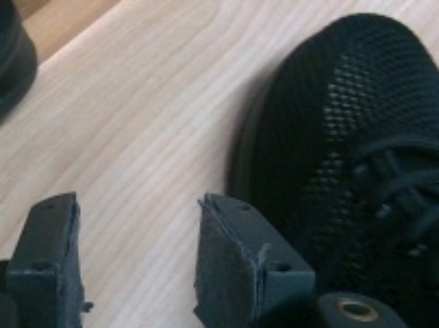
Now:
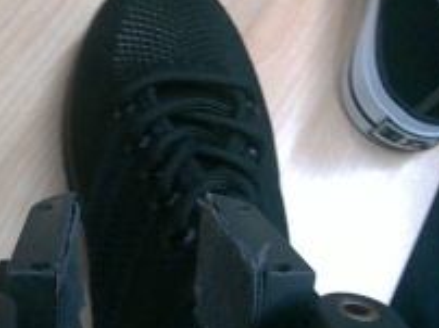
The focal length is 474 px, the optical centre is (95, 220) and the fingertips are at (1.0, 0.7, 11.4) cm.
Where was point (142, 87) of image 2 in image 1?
[378, 149]
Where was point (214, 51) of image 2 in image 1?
out of view
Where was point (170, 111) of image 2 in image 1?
[413, 181]
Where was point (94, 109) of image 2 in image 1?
[293, 160]
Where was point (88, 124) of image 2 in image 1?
[282, 173]
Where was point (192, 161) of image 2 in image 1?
[436, 241]
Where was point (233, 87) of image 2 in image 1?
out of view
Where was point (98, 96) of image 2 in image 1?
[299, 146]
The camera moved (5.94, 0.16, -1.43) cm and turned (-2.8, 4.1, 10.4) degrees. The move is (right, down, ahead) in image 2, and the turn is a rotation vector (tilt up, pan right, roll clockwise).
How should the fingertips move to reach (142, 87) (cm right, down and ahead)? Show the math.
Same point in image 1: (378, 149)
Lens distortion: small
Without the rotation = (378, 149) rotated by (2.8, -4.1, -10.4) degrees = (318, 83)
Parallax in x = 318 - 142 = 176 px
Pixels from centre = 318 - 95 = 223 px
Depth = (focal length · move right - pixels from centre · move ahead) / parallax = (474 · 5.94 - 223 · (-1.43)) / 176 = (2815.56 - (-318.89)) / 176 = 3134.45 / 176 = 17.8 cm
Right of the camera = (x - centre x) · depth / focal length = (142 - 95) · 17.8 / 474 = 1.8 cm
Down from the camera = (y - centre y) · depth / focal length = (87 - 220) · 17.8 / 474 = -5.0 cm
Offset = (right, down, depth) - fingertips = (1.8, -5.0, 17.8) - (1.0, 0.7, 11.4) = (0.8, -5.7, 6.4) cm
Between the fingers? no
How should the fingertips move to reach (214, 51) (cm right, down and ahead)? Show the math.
Same point in image 1: out of view, so can't triangulate
Estimated depth ≈ 20.0 cm
Right of the camera = (x - centre x) · depth / focal length = (214 - 95) · 20.0 / 474 = 5.0 cm
Down from the camera = (y - centre y) · depth / focal length = (51 - 220) · 20.0 / 474 = -7.1 cm
Offset = (right, down, depth) - fingertips = (5.0, -7.1, 20.0) - (1.0, 0.7, 11.4) = (4.0, -7.8, 8.6) cm
Between the fingers? no
